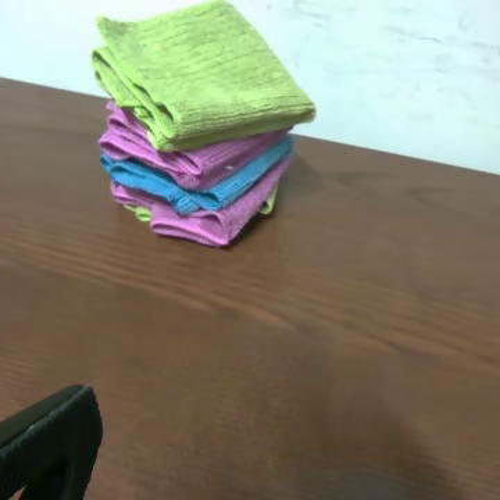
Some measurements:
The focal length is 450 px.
1. Tell me how much farther the gripper must advance to line up with the purple cloth at pixel (199, 167). Report lengths in centimeters.
26.1 centimeters
2. Tell me how much farther the gripper must advance to line up with the blue cloth at pixel (131, 174). Report lengths in centimeters.
29.0 centimeters
3. Is the purple cloth at pixel (199, 167) on the left or right of the gripper as seen in the photo?
left
4. How far should the hand move laterally to line up with the blue cloth at pixel (131, 174)? Report lengths in centimeters.
14.2 centimeters left
